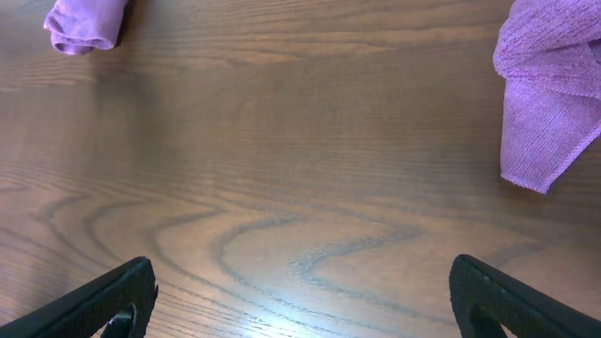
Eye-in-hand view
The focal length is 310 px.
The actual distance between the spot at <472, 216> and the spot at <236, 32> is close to 34cm.
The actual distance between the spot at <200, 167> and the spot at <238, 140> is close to 6cm.
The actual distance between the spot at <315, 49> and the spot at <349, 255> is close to 22cm.
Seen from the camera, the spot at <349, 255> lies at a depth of 26cm.
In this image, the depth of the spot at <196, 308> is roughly 30cm.
